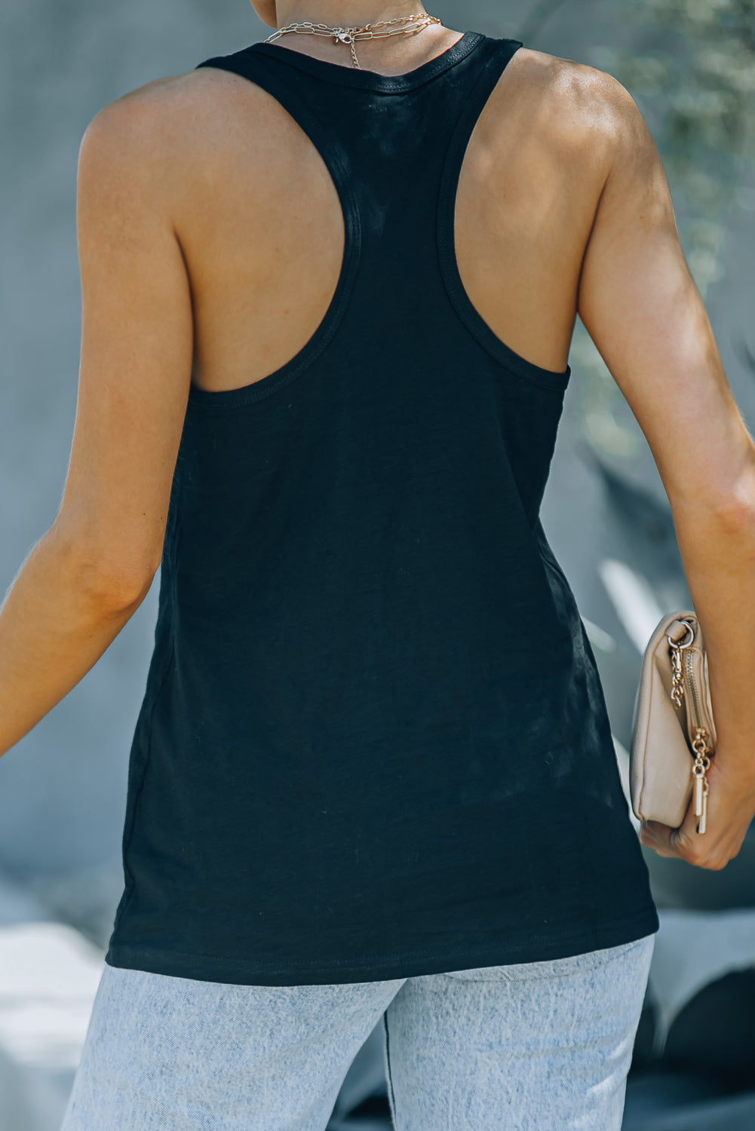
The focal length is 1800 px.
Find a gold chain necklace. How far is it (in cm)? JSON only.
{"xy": [360, 32], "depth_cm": 119.9}
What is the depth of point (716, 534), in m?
1.260
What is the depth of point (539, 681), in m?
1.223
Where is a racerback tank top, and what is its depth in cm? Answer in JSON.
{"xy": [371, 615], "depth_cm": 118.7}
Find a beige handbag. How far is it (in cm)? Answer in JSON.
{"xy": [673, 725], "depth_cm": 138.7}
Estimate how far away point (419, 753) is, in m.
1.191
